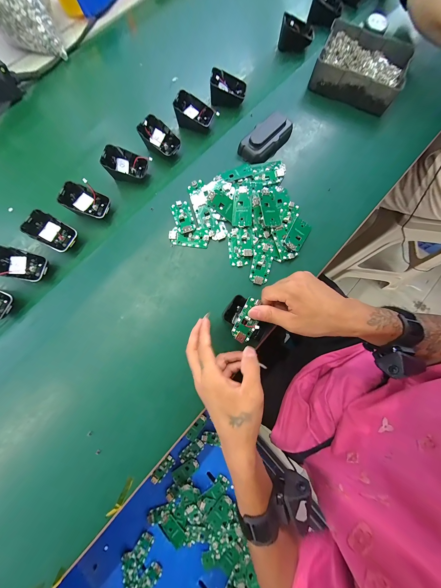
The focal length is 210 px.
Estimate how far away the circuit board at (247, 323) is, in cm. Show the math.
Edge pixels: (259, 300), (237, 341)
Physical size ~ 6.5 cm
Size in pixels = sqrt((259 - 237)**2 + (341 - 300)**2) = 47 px
Depth = focal length * physical size / size in pixels = 210 * 6.5 / 47 = 29.0 cm
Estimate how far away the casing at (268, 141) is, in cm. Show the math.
Edge pixels: (287, 117), (244, 161)
Physical size ~ 10.9 cm
Size in pixels = sqrt((287 - 244)**2 + (161 - 117)**2) = 62 px
Depth = focal length * physical size / size in pixels = 210 * 10.9 / 62 = 36.9 cm
